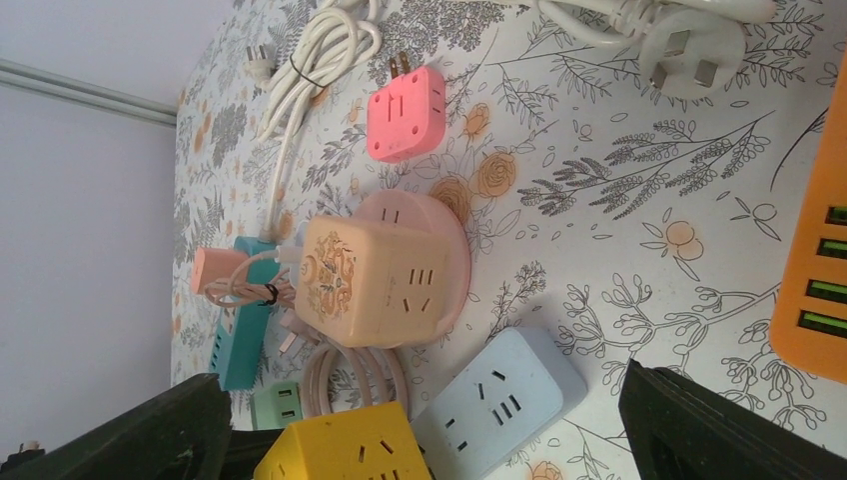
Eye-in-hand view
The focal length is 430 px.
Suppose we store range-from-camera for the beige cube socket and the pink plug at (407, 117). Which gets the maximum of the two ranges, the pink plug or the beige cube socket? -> the pink plug
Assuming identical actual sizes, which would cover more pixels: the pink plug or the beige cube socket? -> the beige cube socket
